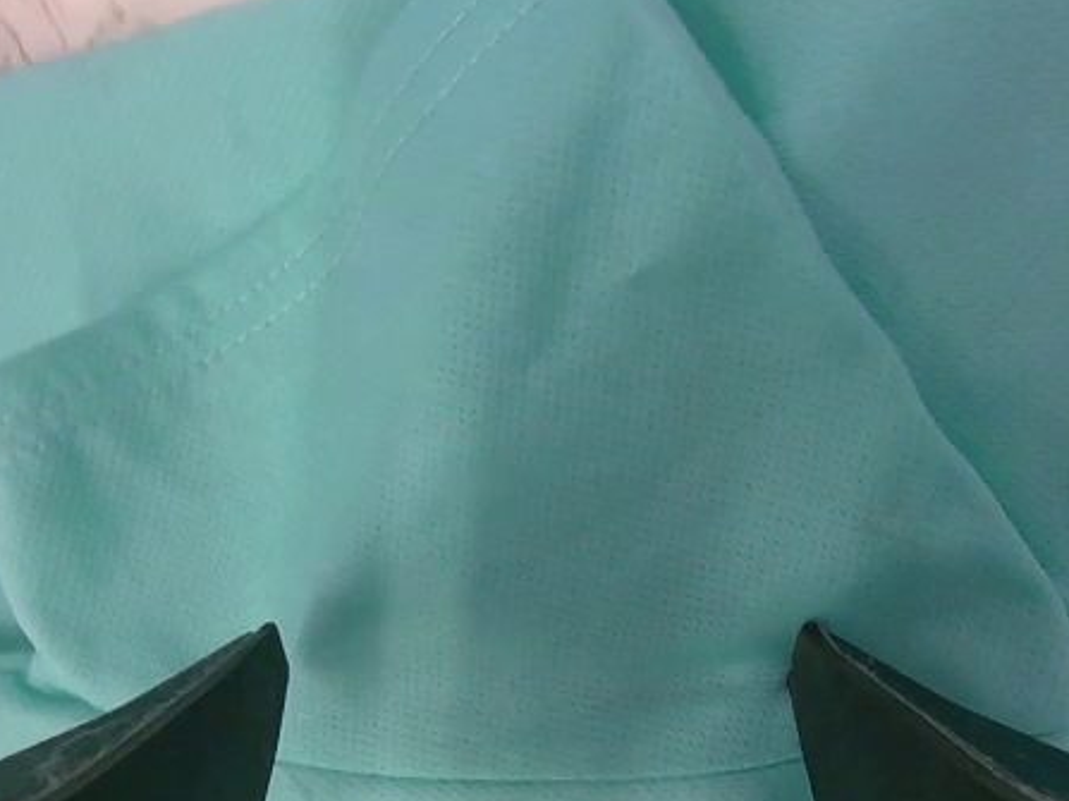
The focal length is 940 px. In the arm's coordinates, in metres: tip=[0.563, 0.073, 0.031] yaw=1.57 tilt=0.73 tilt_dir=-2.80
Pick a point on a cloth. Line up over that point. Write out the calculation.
Cloth: at (570, 335)
Spot straight below the gripper: (535, 653)
Error right in the picture ≈ 0.006 m
Error up in the picture ≈ 0.049 m
Picture right, in the arm's axes = (cos(yaw), sin(yaw)) = (cos(1.57), sin(1.57)) = (0.001, 1.000)
Picture up, in the arm's axes = (-sin(yaw), cos(yaw)) = (-1.000, 0.001)
Move = error right × picture right + error up × picture up = 0.006 × (0.001, 1.000) + 0.049 × (-1.000, 0.001) = (-0.049, 0.006) m
New position = tip + move = (0.563, 0.073) + (-0.049, 0.006) = (0.514, 0.079) m
Distance to move = √((-0.049)² + 0.006²) = 0.049 m
Lined up already (within 0.02 m)? 0.049 ≥ 0.02, so no
